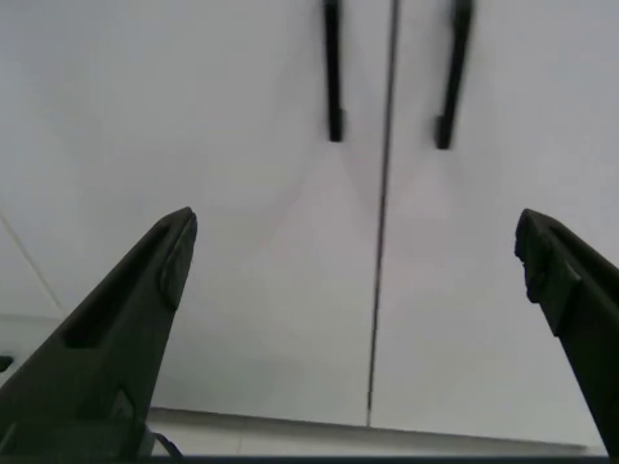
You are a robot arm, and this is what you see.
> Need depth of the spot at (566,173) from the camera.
32.5 cm.
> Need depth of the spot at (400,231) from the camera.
39.6 cm.
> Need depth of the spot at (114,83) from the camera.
35.3 cm.
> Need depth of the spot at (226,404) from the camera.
65.3 cm.
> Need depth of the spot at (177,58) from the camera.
33.3 cm.
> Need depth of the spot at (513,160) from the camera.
32.7 cm.
